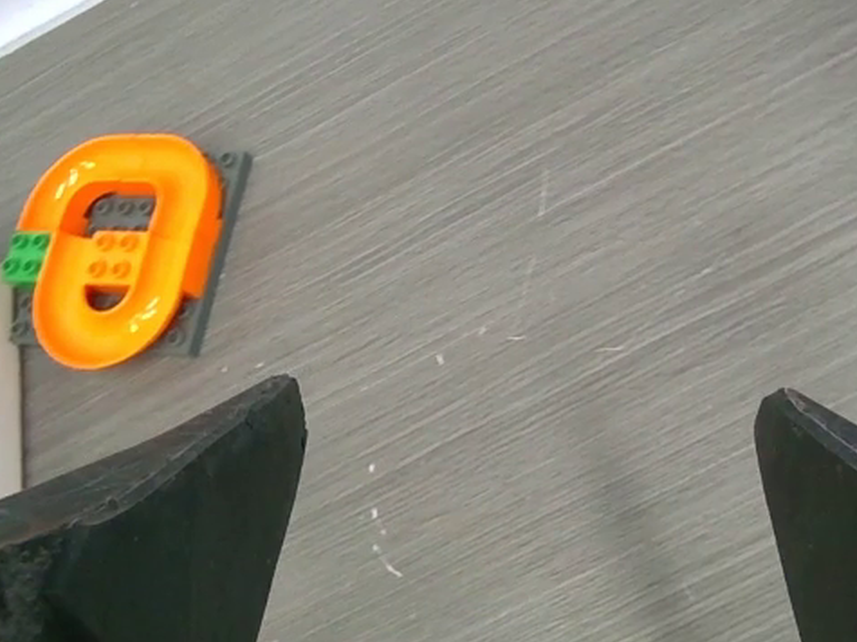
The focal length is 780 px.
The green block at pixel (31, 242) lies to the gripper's left.
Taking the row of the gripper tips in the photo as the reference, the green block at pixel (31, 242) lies above it.
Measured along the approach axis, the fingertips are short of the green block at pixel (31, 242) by 0.234 meters.
